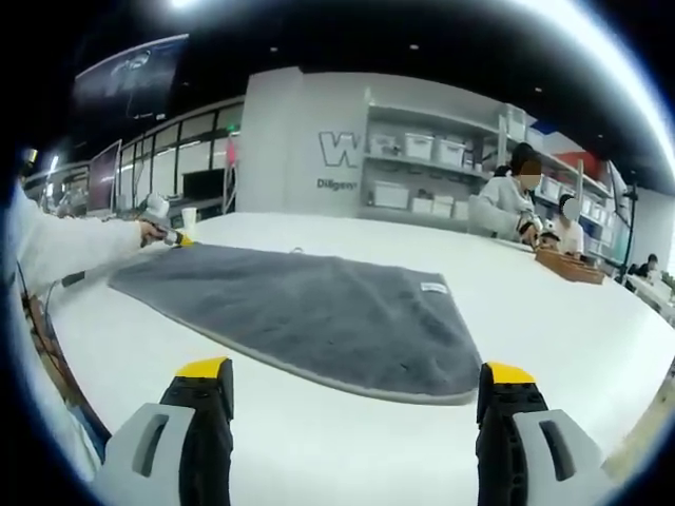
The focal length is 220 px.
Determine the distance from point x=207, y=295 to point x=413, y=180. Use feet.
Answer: 9.0 feet.
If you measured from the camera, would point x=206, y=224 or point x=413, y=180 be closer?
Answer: Point x=206, y=224.
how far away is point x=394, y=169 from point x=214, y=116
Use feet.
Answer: 10.8 feet.
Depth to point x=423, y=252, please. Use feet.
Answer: 2.2 feet.
